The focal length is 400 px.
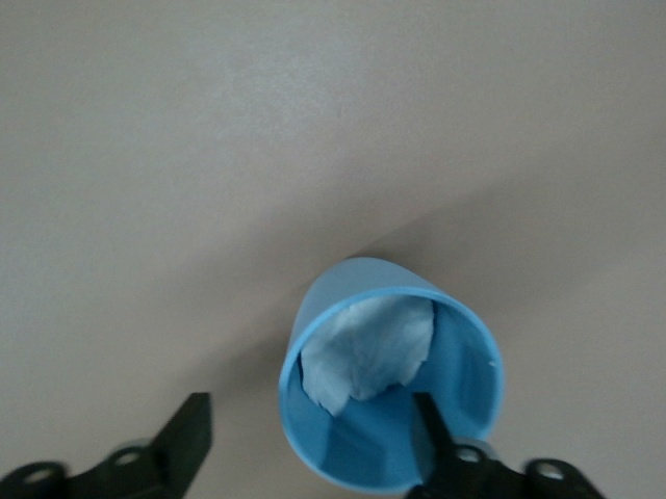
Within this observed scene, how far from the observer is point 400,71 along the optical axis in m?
0.211

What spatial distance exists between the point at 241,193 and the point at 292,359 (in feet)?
0.358

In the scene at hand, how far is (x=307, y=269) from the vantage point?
228 mm

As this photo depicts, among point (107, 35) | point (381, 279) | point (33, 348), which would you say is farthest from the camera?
point (33, 348)

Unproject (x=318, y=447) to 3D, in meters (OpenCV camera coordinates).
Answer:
(-0.007, 0.075, 0.156)

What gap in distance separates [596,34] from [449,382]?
199 millimetres

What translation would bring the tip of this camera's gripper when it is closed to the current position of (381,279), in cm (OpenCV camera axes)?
(3.0, -5.1, 1.0)

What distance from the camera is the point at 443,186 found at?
225 millimetres

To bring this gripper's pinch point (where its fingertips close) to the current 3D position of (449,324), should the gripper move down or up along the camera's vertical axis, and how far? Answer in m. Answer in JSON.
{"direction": "up", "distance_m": 0.028}

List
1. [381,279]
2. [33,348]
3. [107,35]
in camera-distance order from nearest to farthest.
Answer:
1. [381,279]
2. [107,35]
3. [33,348]

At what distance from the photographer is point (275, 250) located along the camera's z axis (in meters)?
0.224

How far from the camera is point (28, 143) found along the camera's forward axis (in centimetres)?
20.4

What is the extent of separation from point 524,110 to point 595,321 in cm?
13.7

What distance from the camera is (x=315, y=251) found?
0.226 m

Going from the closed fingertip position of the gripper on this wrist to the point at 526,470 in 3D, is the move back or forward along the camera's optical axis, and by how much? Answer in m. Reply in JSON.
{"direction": "back", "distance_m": 0.063}

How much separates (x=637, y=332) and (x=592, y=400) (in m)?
0.052

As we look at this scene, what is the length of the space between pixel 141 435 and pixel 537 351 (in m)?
0.248

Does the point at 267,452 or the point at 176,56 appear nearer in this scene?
the point at 176,56

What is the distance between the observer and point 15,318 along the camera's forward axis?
22.1cm

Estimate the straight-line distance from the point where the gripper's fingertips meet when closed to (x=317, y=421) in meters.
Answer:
0.014

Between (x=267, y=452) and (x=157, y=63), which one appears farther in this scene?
(x=267, y=452)

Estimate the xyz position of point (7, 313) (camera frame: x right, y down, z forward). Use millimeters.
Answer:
(-181, 33, 220)

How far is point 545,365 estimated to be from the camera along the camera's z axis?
0.252 m

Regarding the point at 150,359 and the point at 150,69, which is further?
the point at 150,359

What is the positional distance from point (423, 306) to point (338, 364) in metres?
0.052

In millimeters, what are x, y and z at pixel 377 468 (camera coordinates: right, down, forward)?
(16, 85, 159)

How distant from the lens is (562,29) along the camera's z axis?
0.697ft
